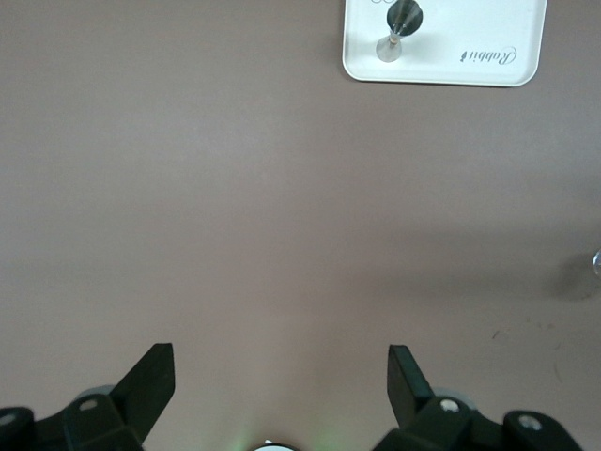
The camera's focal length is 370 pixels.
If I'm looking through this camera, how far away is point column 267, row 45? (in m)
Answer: About 0.592 meters.
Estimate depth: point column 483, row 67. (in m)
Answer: About 0.581 meters.
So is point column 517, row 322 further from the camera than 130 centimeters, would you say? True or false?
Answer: False.
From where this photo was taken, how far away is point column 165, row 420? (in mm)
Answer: About 701 millimeters.
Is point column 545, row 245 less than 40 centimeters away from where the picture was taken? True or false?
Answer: False.
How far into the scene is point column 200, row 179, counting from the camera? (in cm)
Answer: About 62.9 centimeters.
